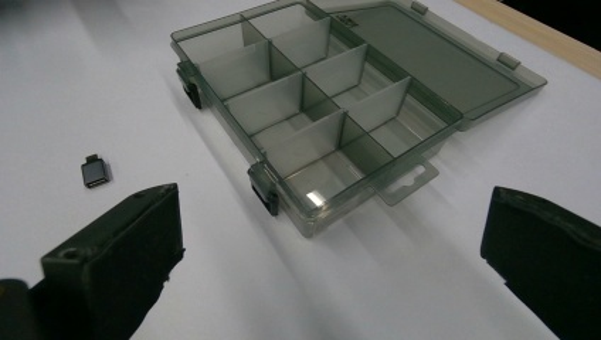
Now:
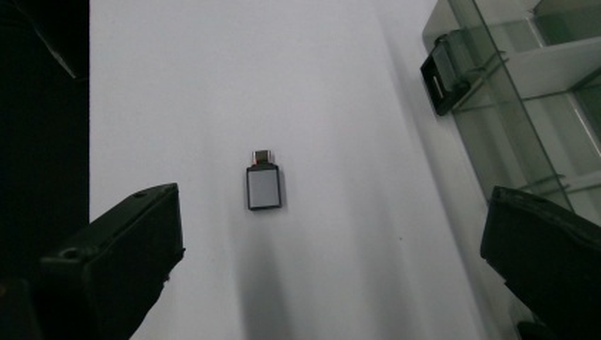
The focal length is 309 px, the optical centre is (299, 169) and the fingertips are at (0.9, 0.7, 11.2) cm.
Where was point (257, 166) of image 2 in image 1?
[88, 162]
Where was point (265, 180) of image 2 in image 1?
[94, 167]
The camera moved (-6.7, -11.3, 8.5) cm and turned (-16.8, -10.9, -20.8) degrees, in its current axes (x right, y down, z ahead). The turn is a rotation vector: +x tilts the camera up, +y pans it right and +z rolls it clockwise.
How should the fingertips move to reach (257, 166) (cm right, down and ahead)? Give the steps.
Same point in image 1: (88, 162)
Lens distortion: small
Without the rotation = (88, 162) rotated by (16.8, 10.9, 20.8) degrees = (183, 11)
Shift in y = 11 - 166 = -155 px
Pixels from centre = 11 - 169 = -158 px
Depth = (focal length × move down - pixels from centre × move ahead) / shift = (309 × (-11.3) - (-158) × 8.5) / (-155) = (-3491.7 - (-1343)) / (-155) = -2148.7 / (-155) = 13.9 cm
Right of the camera = (x - centre x) × depth / focal length = (257 - 299) × 13.9 / 309 = -1.9 cm
Down from the camera = (y - centre y) × depth / focal length = (166 - 169) × 13.9 / 309 = -0.1 cm
From the fingertips = (right, down, depth) - fingertips = (-1.9, -0.1, 13.9) - (0.9, 0.7, 11.2) = (-2.8, -0.8, 2.7) cm
Between the fingers? no
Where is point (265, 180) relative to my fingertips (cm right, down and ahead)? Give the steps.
Same point in image 1: (94, 167)
Lens distortion: small
Without the rotation = (94, 167) rotated by (16.8, 10.9, 20.8) degrees = (187, 18)
Shift in y = 18 - 180 = -162 px
Pixels from centre = 18 - 169 = -151 px
Depth = (focal length × move down - pixels from centre × move ahead) / shift = (309 × (-11.3) - (-151) × 8.5) / (-162) = (-3491.7 - (-1283.5)) / (-162) = -2208.2 / (-162) = 13.6 cm
Right of the camera = (x - centre x) × depth / focal length = (265 - 299) × 13.6 / 309 = -1.5 cm
Down from the camera = (y - centre y) × depth / focal length = (180 - 169) × 13.6 / 309 = 0.5 cm
From the fingertips = (right, down, depth) - fingertips = (-1.5, 0.5, 13.6) - (0.9, 0.7, 11.2) = (-2.4, -0.2, 2.4) cm
Between the fingers? no
